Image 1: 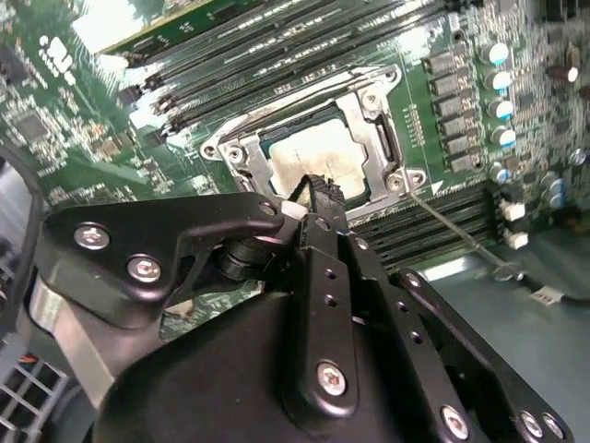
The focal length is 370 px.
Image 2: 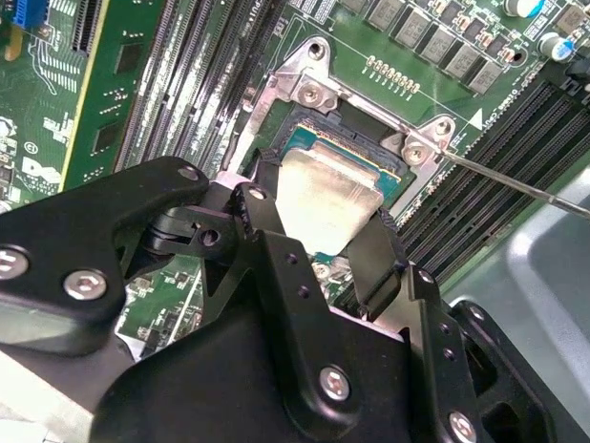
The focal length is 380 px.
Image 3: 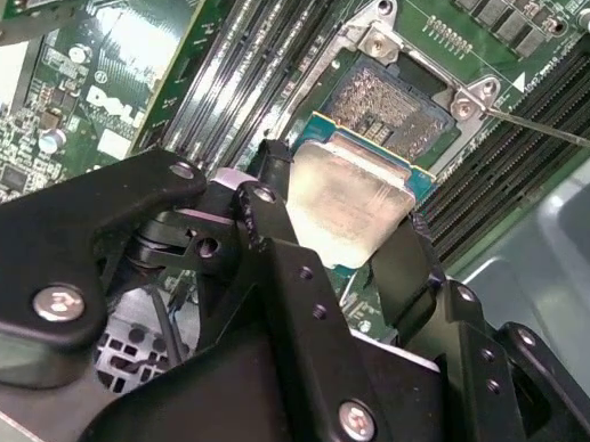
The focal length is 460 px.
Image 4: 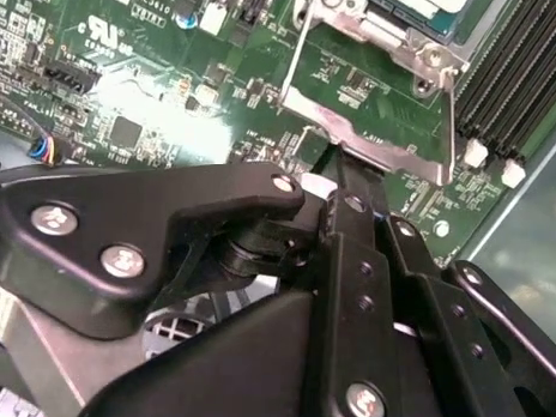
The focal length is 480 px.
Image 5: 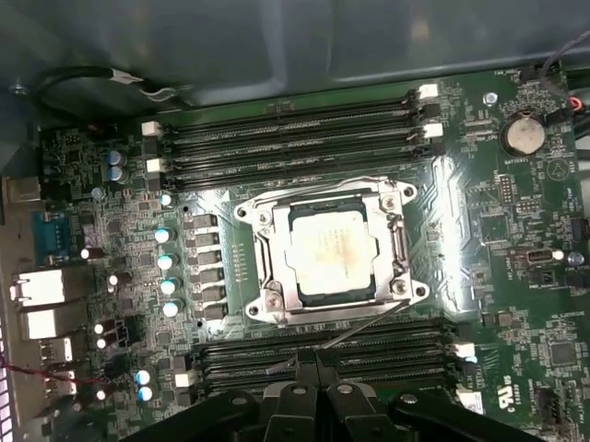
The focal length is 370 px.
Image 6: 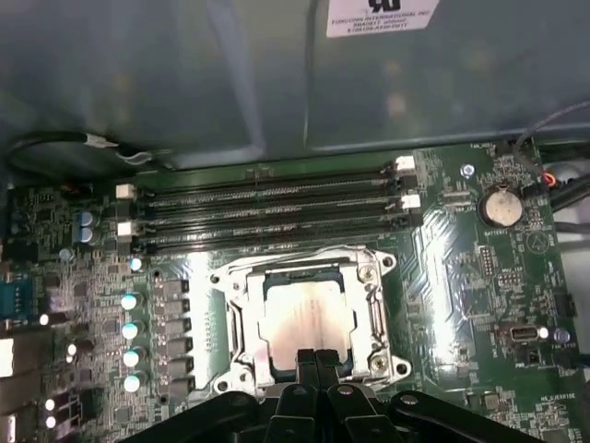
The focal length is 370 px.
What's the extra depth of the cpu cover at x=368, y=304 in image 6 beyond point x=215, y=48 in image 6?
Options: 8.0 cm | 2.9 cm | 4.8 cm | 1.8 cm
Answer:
8.0 cm
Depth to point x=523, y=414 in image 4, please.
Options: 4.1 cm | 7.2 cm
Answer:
7.2 cm
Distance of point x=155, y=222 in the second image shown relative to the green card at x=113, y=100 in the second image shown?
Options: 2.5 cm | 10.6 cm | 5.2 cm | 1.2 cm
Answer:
5.2 cm
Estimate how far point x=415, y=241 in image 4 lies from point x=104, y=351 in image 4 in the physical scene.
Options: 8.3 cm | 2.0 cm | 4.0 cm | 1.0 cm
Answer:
8.3 cm
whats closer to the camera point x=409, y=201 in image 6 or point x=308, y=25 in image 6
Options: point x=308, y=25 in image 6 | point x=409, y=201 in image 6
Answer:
point x=308, y=25 in image 6
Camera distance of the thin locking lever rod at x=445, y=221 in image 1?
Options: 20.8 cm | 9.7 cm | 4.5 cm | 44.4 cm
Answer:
20.8 cm
